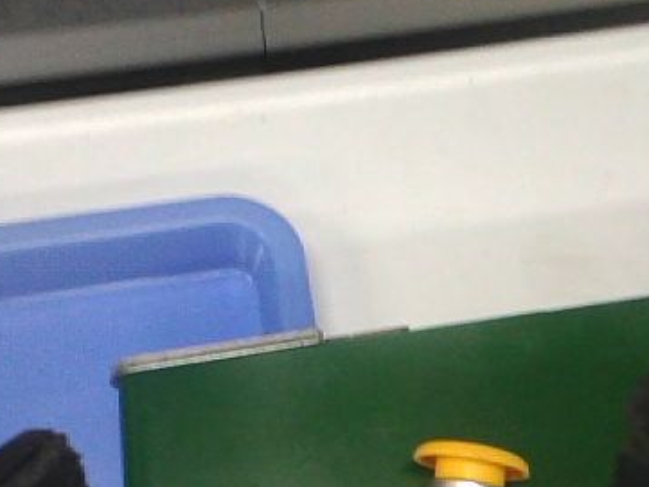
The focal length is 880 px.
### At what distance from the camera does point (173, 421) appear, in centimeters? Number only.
30.7

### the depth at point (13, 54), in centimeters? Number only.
41.5

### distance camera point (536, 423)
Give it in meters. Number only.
0.307

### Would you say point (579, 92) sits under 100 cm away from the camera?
Yes.

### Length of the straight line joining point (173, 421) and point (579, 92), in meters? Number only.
0.272

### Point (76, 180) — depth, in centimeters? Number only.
42.2

